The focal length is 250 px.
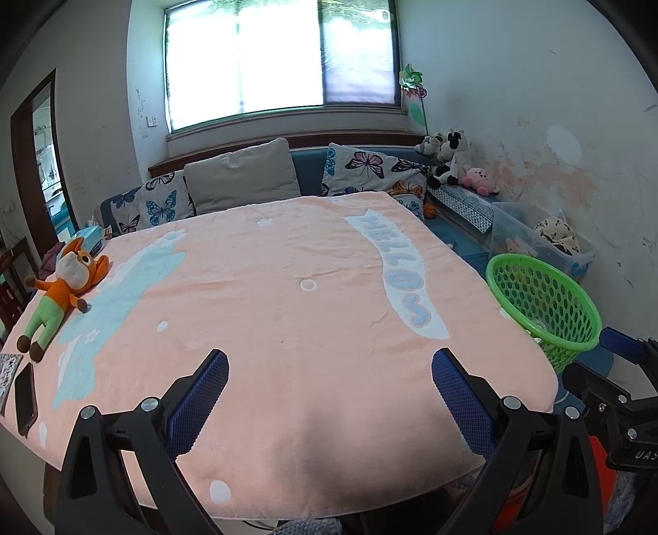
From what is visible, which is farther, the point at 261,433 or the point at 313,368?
the point at 313,368

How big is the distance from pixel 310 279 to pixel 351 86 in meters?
2.112

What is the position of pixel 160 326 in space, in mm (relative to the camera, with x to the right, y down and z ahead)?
(-246, 68, 309)

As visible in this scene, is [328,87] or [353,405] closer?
[353,405]

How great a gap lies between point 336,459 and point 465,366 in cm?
16.9

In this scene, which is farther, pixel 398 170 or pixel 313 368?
pixel 398 170

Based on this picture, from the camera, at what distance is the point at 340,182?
127.2 centimetres

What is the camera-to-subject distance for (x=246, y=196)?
120.3cm

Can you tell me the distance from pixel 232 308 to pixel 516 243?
0.946 metres

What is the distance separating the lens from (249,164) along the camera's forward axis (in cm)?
115.7

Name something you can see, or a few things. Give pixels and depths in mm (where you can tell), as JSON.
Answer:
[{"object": "black phone", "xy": [26, 397]}, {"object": "orange plush fox", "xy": [62, 284]}, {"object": "pink blanket", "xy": [288, 313], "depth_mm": 325}]

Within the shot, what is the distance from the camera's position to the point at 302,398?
8.89 inches

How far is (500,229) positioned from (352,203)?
643mm

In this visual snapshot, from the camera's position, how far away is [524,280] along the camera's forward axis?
0.435m

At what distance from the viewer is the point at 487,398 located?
6.7 centimetres

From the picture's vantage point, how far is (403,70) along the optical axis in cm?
118.0

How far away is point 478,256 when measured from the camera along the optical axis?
963 mm

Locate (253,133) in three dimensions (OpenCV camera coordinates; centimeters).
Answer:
(-59.3, -117.0, 172.3)
